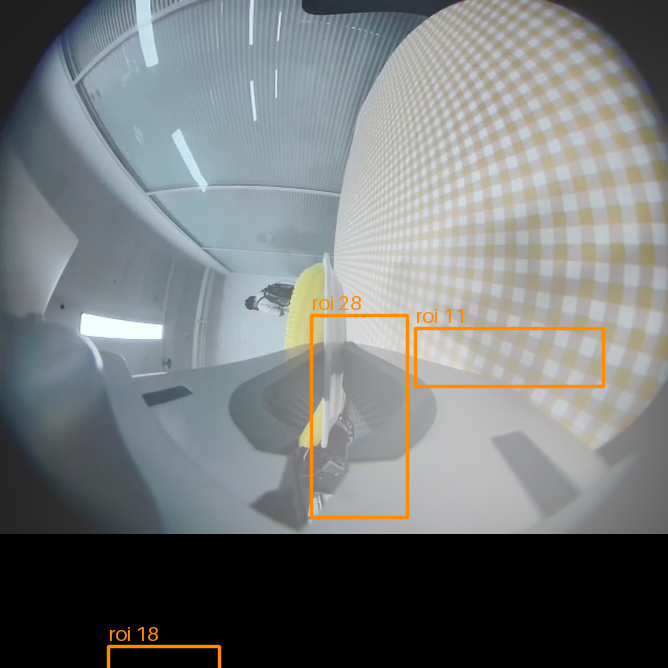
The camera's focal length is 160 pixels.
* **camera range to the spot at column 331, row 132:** 65.4 cm.
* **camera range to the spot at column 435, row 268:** 16.8 cm.
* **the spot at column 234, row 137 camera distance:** 61.6 cm.
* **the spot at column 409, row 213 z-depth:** 22.3 cm.
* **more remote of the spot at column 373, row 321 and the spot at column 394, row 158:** The spot at column 373, row 321.
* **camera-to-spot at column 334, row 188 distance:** 101.4 cm.
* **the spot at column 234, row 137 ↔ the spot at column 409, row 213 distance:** 97.8 cm.
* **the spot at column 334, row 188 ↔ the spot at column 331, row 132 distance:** 38.5 cm.
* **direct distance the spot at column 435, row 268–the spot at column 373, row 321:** 20.4 cm.
